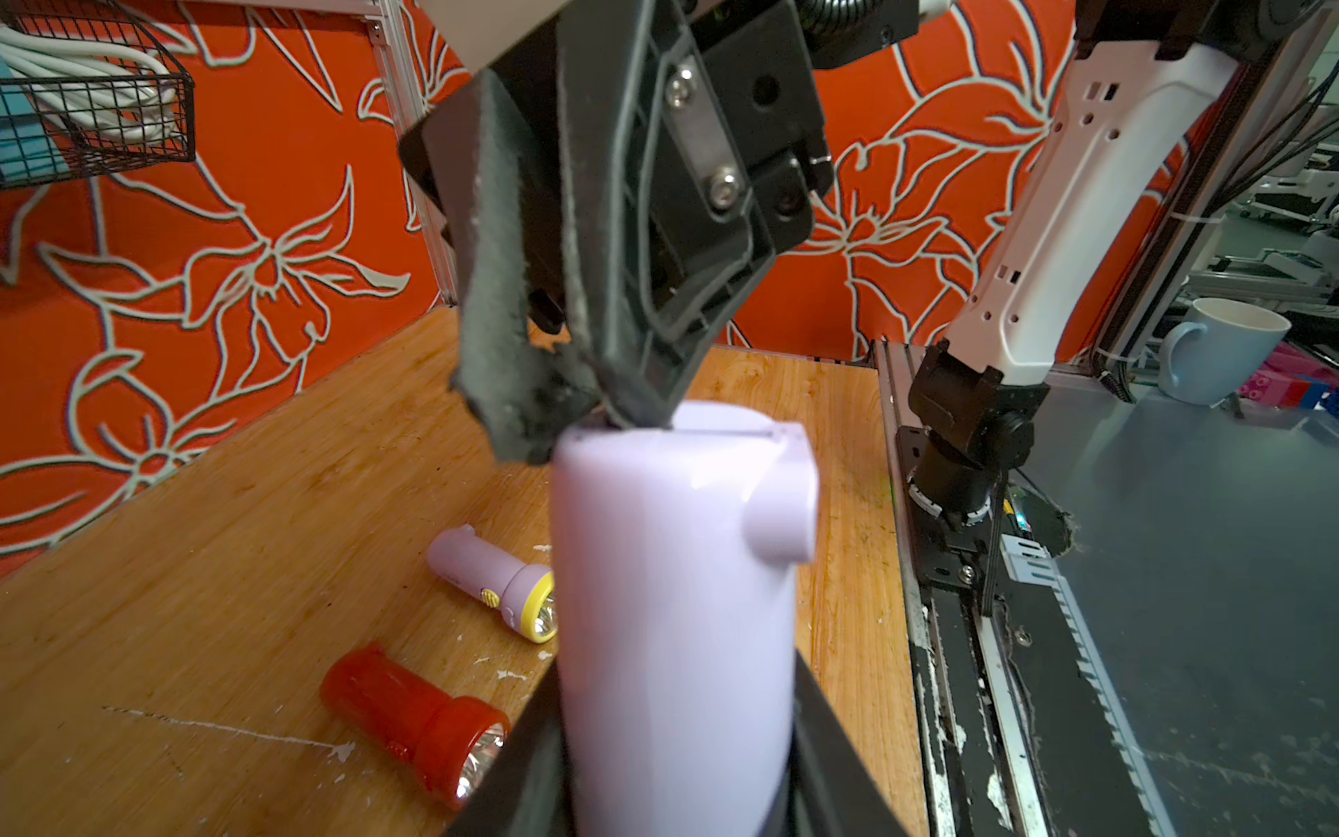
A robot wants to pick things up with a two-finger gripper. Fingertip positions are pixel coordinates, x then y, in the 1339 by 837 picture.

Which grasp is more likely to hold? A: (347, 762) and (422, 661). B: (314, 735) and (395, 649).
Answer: A

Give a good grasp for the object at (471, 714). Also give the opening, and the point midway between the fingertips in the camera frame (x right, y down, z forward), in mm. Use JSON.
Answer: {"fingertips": [[369, 775], [445, 677]], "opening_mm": 57, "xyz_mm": [-168, 187, 294]}

